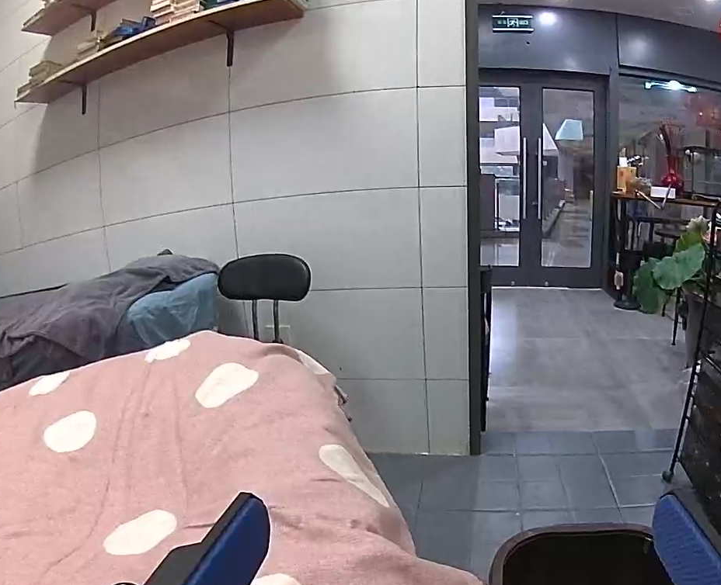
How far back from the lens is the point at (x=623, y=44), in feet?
about 11.8 ft

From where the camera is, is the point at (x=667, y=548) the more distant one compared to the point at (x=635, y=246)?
no

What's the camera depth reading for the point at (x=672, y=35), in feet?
about 11.2 ft

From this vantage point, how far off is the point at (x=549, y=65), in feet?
about 12.7 ft

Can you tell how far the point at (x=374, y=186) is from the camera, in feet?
about 4.6 ft

